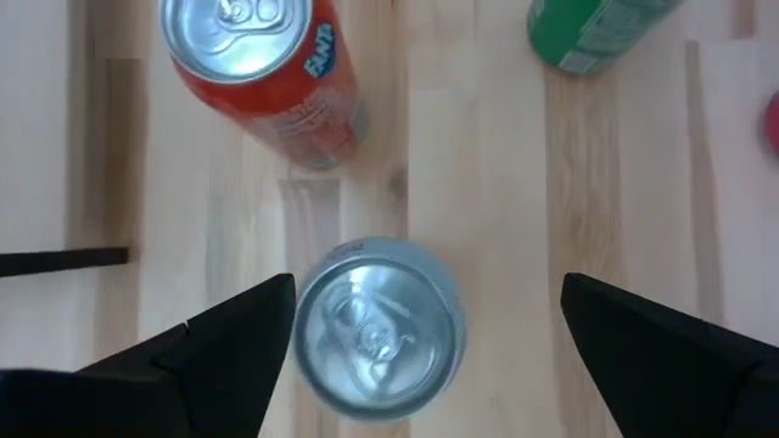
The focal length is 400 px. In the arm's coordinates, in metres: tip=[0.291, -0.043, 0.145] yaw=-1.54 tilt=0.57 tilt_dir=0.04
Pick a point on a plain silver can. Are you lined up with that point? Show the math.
Plain silver can: pixel (379, 325)
Going straight down, the gripper lands at: (426, 294)
Error right in the image: about -0.014 m
Error up in the image: about -0.009 m
Image right, in the arm's axes = (cos(yaw), sin(yaw)) = (cos(-1.54), sin(-1.54)) = (0.031, -1.000)
Image up, in the arm's axes = (-sin(yaw), cos(yaw)) = (1.000, 0.031)
Move = error right * image right + error up * image up = -0.014 * (0.031, -1.000) + (-0.009) * (1.000, 0.031) = (-0.009, 0.014) m
Target = tip + move = (0.291, -0.043) + (-0.009, 0.014) = (0.282, -0.029) m
Distance to move = sqrt((-0.009)^2 + 0.014^2) = 0.017 m
Lined up (within 0.02 m)? 0.017 < 0.02, so yes
